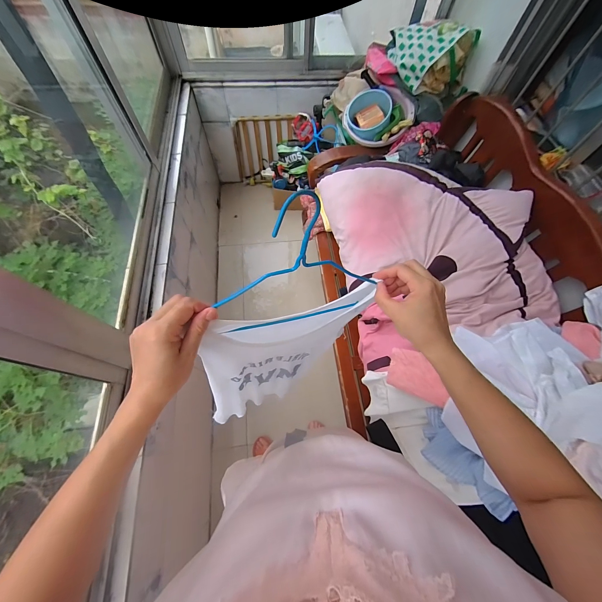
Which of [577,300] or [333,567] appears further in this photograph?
[577,300]

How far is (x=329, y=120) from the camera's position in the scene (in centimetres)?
148.2

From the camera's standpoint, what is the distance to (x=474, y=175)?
106.6 cm

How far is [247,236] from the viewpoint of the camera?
1.868 m

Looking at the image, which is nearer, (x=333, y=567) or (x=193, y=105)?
(x=333, y=567)

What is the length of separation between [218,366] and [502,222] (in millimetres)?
947

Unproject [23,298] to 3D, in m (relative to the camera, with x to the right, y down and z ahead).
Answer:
(-0.503, -0.005, 0.469)

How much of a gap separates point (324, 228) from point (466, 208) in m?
0.681

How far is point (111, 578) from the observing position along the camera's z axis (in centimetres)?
57.7

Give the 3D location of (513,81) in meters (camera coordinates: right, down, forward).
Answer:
(0.882, -0.911, 1.076)

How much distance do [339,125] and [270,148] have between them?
512 mm

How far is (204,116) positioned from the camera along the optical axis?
1.557m

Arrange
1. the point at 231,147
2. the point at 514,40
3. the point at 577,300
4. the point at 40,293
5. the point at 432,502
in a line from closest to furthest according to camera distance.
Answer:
the point at 432,502 < the point at 40,293 < the point at 577,300 < the point at 514,40 < the point at 231,147

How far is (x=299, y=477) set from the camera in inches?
12.51

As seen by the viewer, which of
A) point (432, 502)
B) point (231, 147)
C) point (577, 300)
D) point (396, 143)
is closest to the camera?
point (432, 502)

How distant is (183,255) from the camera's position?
3.568 ft

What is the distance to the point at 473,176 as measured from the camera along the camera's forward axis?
1.069 meters

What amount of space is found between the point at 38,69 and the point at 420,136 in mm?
1918

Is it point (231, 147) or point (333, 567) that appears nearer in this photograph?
point (333, 567)

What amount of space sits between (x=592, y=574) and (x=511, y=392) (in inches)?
20.09

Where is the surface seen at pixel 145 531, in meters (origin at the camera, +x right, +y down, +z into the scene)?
(-0.398, 0.589, 0.662)

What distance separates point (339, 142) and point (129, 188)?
1.331 meters

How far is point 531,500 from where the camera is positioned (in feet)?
0.962
